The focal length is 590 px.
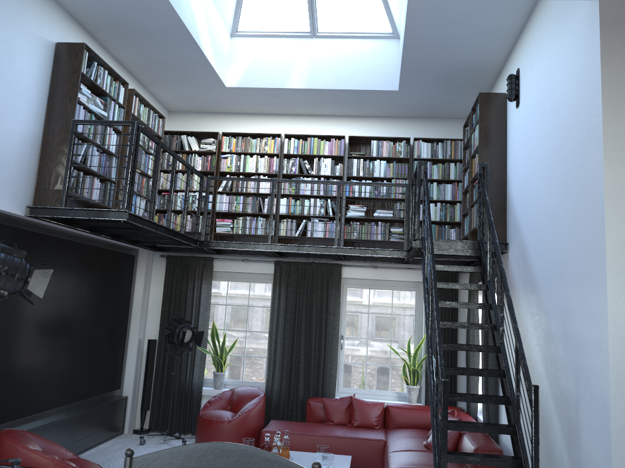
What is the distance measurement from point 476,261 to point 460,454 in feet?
12.4

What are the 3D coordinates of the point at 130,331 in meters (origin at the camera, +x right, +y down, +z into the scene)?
(-2.46, 1.33, 8.08)

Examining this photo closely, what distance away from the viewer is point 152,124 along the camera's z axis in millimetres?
7395

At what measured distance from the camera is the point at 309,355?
7929 mm

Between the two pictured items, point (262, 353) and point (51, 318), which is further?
point (262, 353)

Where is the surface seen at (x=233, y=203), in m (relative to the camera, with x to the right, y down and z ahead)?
(-1.09, -0.42, 8.15)

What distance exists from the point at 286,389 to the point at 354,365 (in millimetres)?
978

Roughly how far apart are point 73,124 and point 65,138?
0.17m

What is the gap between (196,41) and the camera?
6.29 meters

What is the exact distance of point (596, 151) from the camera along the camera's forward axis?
3.56m

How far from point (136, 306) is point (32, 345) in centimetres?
235

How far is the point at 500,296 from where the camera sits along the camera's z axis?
15.8 feet

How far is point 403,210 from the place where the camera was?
7.23m

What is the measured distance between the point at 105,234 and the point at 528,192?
15.1 feet

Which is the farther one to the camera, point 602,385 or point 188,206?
point 188,206

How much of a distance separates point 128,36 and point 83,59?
757 millimetres

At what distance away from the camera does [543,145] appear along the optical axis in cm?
474

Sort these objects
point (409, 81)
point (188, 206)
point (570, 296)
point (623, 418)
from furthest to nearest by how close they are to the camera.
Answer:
1. point (188, 206)
2. point (409, 81)
3. point (570, 296)
4. point (623, 418)

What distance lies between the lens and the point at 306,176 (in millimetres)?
8163

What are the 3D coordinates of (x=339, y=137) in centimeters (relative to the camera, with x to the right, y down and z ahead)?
(37, -136, 816)

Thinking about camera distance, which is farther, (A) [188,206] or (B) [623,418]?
(A) [188,206]

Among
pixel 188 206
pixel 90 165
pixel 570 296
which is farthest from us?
pixel 188 206

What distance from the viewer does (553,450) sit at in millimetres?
4280
